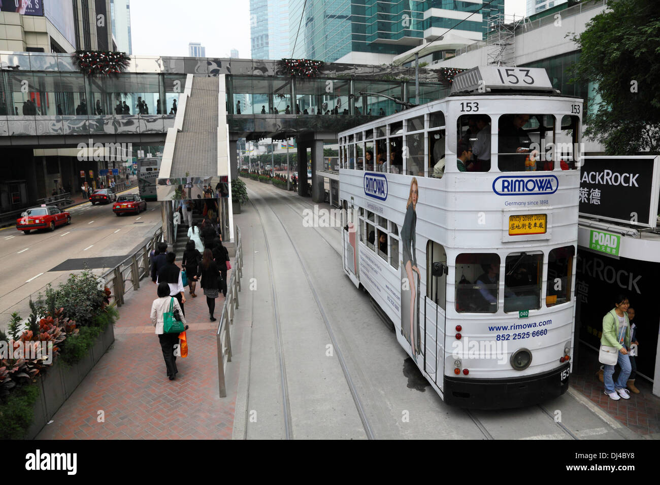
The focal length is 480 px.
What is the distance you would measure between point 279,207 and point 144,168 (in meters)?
14.0

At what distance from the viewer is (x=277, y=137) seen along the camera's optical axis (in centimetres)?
4250

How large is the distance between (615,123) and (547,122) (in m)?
12.3

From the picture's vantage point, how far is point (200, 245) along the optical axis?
45.7ft

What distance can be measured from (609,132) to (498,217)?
1456 cm

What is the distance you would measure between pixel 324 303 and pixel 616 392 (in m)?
7.24

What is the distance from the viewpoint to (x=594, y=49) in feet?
54.2

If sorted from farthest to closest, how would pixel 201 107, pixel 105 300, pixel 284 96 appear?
pixel 284 96
pixel 201 107
pixel 105 300

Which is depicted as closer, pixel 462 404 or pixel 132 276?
pixel 462 404

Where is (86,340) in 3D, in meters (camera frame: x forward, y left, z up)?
(8.17, 4.12, -1.66)

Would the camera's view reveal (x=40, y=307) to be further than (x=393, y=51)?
No

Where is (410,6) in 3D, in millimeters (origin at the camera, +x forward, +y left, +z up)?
(73562, -12315, 35864)

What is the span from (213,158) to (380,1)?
6241cm

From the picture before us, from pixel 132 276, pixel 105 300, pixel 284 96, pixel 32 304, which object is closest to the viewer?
pixel 32 304

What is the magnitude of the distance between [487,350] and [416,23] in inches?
3027

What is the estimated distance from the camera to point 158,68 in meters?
34.5

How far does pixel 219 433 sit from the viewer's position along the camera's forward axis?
673cm

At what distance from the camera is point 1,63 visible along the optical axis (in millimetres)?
31891

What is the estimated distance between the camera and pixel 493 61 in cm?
3819

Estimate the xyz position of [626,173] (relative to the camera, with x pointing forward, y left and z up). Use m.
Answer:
(7.40, -4.54, 1.05)

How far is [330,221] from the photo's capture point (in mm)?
28703

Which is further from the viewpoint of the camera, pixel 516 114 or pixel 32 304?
pixel 32 304

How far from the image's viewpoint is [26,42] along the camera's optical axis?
4625 centimetres
